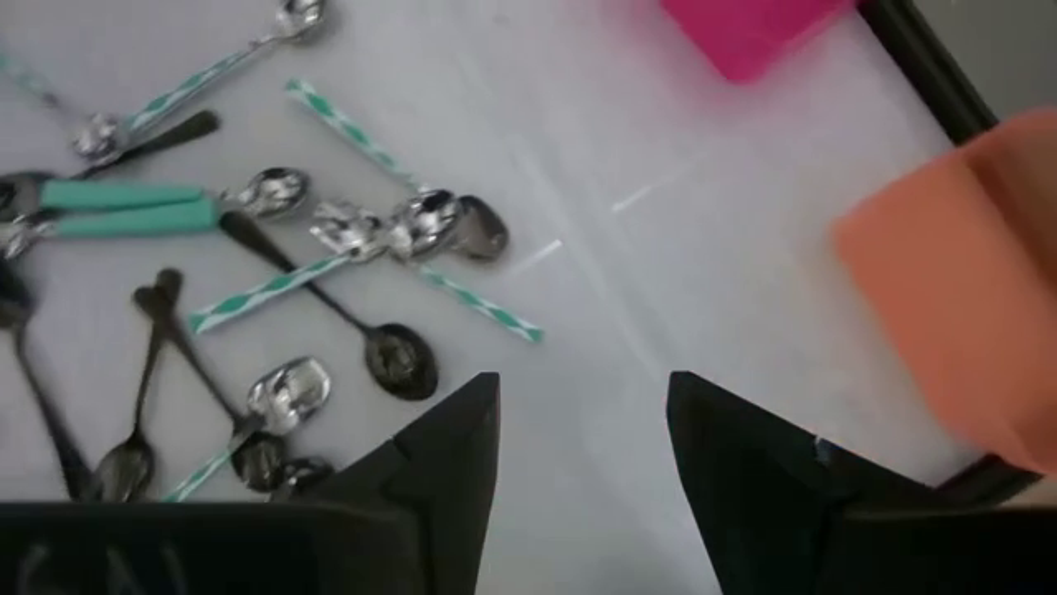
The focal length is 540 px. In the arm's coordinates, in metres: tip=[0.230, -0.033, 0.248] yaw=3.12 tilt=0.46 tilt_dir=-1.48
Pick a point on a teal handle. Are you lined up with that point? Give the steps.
Teal handle: at (68, 195)
Spot straight below the gripper: (566, 364)
Offset right in the picture ≈ -0.349 m
Offset up in the picture ≈ 0.115 m
Picture right, in the arm's axes = (cos(yaw), sin(yaw)) = (cos(3.12), sin(3.12)) = (-1.000, 0.022)
Picture up, in the arm's axes = (-sin(yaw), cos(yaw)) = (-0.022, -1.000)
Move = offset right × picture right + offset up × picture up = -0.349 × (-1.000, 0.022) + 0.115 × (-0.022, -1.000) = (0.346, -0.123) m
Goal = tip + move = (0.230, -0.033) + (0.346, -0.123) = (0.576, -0.156) m
Distance to move = √(0.346² + (-0.123)²) = 0.367 m
Lined up (within 0.02 m)? 0.367 ≥ 0.02, so no
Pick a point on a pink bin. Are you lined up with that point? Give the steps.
Pink bin: at (744, 32)
Spot straight below the gripper: (566, 364)
Offset right in the picture ≈ 0.112 m
Offset up in the picture ≈ 0.209 m
Picture right, in the arm's axes = (cos(yaw), sin(yaw)) = (cos(3.12), sin(3.12)) = (-1.000, 0.022)
Picture up, in the arm's axes = (-sin(yaw), cos(yaw)) = (-0.022, -1.000)
Move = offset right × picture right + offset up × picture up = 0.112 × (-1.000, 0.022) + 0.209 × (-0.022, -1.000) = (-0.117, -0.207) m
Goal = tip + move = (0.230, -0.033) + (-0.117, -0.207) = (0.113, -0.240) m
Distance to move = √((-0.117)² + (-0.207)²) = 0.238 m
Lined up (within 0.02 m)? 0.238 ≥ 0.02, so no
